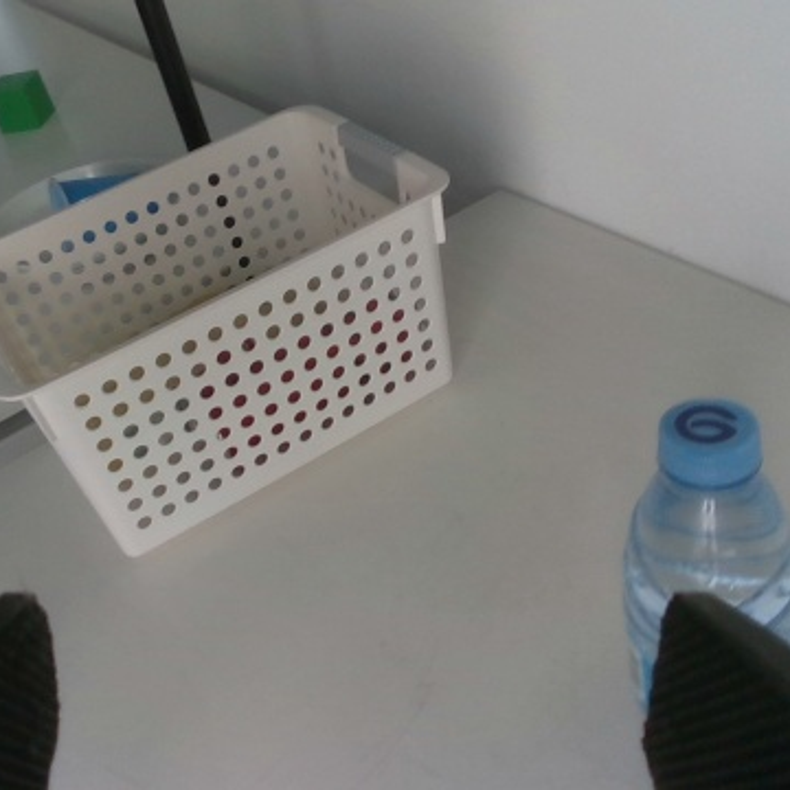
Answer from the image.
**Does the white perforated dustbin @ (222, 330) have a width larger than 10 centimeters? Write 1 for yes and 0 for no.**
1

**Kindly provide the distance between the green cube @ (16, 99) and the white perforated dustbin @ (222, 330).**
69.1 centimeters

